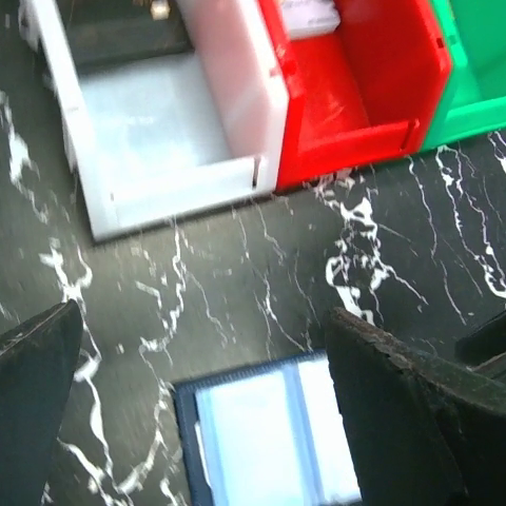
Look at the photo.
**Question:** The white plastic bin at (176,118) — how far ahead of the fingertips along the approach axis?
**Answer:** ~19 centimetres

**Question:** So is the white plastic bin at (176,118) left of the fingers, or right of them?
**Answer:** left

